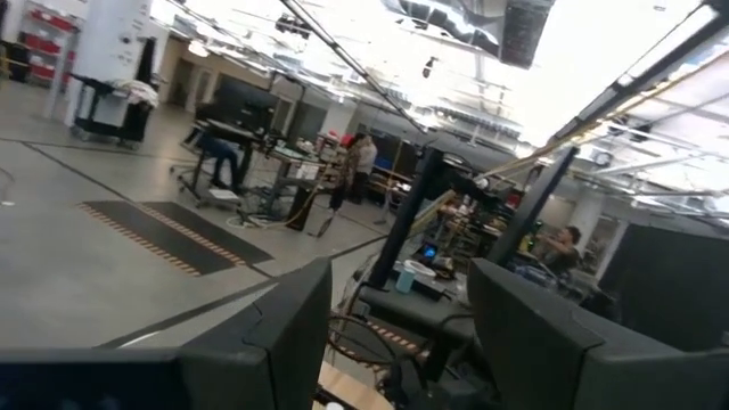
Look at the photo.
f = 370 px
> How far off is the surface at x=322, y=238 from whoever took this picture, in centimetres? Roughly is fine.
468 centimetres
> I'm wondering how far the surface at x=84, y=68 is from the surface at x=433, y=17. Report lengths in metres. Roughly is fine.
4.25 metres
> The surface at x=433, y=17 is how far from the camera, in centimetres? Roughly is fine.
386 centimetres
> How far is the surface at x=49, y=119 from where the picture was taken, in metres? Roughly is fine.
5.12 metres
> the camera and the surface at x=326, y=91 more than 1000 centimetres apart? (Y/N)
N
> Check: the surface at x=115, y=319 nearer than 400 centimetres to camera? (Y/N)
Y
